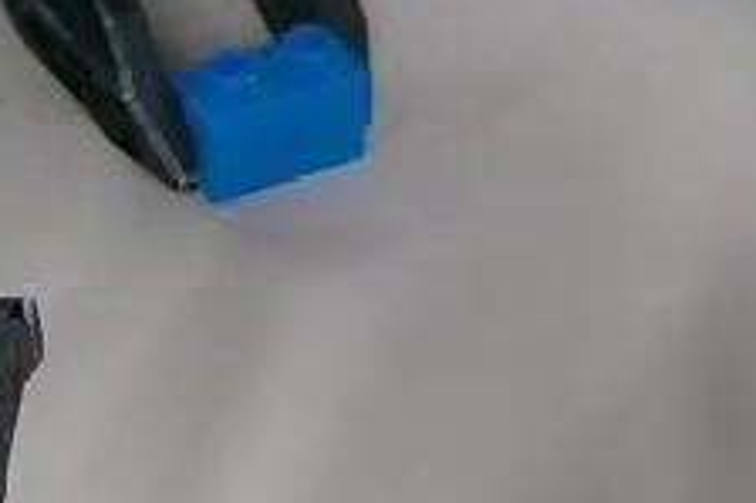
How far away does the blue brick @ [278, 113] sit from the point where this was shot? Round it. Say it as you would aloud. twenty-three centimetres
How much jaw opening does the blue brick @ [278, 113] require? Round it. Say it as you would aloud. three centimetres
